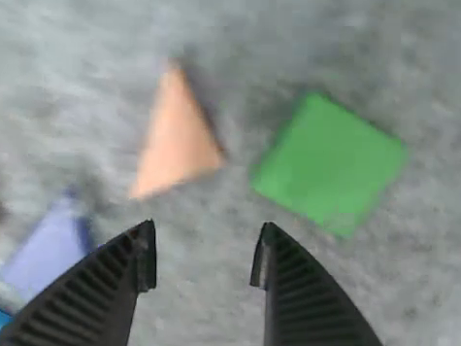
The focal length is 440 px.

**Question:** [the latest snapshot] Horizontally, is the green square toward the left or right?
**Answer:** right

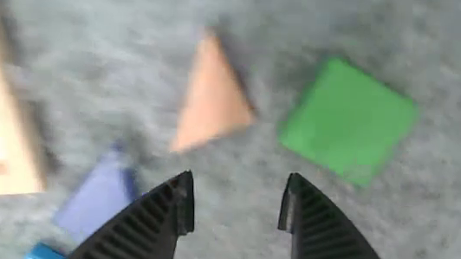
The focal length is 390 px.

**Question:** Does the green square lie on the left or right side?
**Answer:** right

